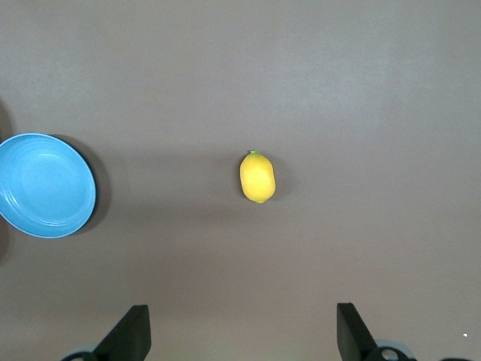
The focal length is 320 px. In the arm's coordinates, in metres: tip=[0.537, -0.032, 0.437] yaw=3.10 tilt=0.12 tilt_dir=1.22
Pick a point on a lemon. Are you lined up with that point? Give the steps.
Lemon: pixel (256, 172)
Spot straight below the gripper: (264, 176)
Offset right in the image ≈ -0.012 m
Offset up in the image ≈ 0.006 m
Image right, in the arm's axes = (cos(yaw), sin(yaw)) = (cos(3.10), sin(3.10)) = (-0.999, 0.042)
Image up, in the arm's axes = (-sin(yaw), cos(yaw)) = (-0.042, -0.999)
Move = offset right × image right + offset up × image up = -0.012 × (-0.999, 0.042) + 0.006 × (-0.042, -0.999) = (0.012, -0.006) m
Target = tip + move = (0.537, -0.032) + (0.012, -0.006) = (0.549, -0.038) m
Distance to move = √(0.012² + (-0.006)²) = 0.013 m
Lined up (within 0.02 m)? 0.013 < 0.02, so yes
